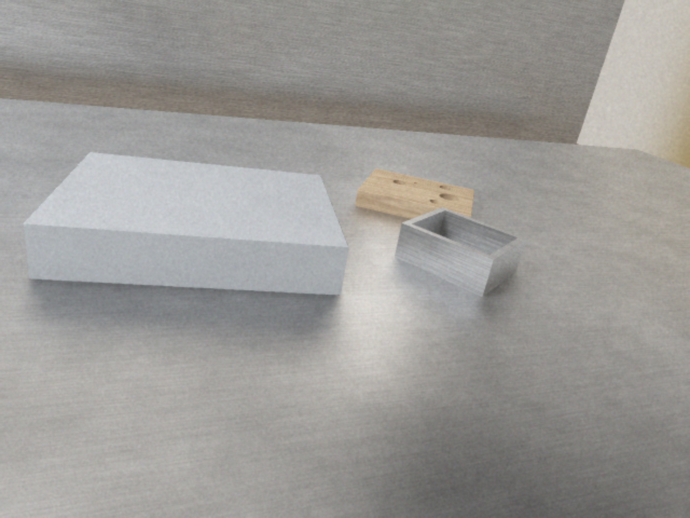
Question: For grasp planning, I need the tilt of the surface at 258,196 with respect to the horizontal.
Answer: 0°

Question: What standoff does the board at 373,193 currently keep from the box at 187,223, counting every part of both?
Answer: 2.0 inches

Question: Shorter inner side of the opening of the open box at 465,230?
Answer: 2.2 inches

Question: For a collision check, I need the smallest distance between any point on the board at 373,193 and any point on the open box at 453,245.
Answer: 1.4 inches

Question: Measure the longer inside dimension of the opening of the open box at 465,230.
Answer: 2.6 inches

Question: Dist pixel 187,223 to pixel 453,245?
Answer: 7.3 inches

